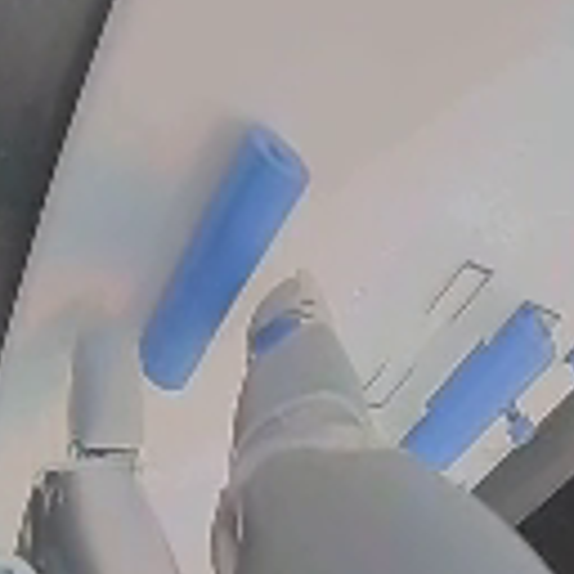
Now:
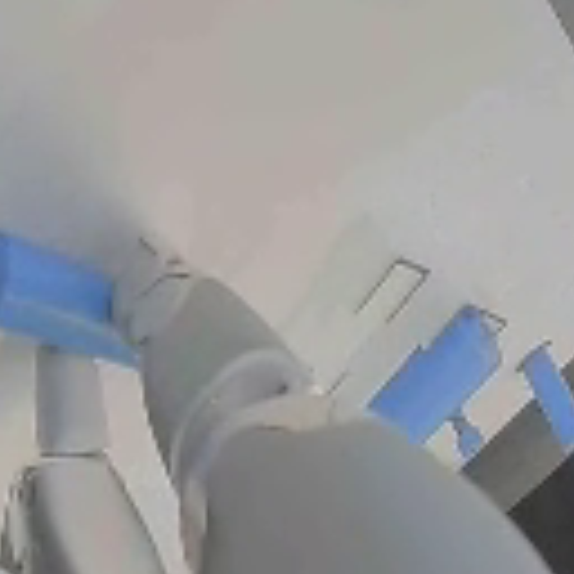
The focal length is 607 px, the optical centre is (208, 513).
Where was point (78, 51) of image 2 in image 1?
[201, 85]
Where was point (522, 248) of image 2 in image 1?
[573, 245]
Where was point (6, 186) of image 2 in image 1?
[131, 205]
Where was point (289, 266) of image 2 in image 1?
[368, 271]
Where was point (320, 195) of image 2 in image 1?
[399, 206]
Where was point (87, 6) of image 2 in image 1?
[211, 46]
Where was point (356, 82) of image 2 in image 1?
[434, 105]
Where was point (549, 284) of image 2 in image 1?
out of view
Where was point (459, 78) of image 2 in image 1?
[522, 96]
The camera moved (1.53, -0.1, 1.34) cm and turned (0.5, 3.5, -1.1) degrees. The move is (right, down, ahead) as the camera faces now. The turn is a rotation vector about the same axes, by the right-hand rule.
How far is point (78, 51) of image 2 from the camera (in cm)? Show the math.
Same point in image 1: (201, 85)
Lens distortion: too large to triangulate
Depth ≈ 8.9 cm
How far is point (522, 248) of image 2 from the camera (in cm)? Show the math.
Same point in image 1: (573, 245)
Lens distortion: too large to triangulate
Depth ≈ 20.6 cm
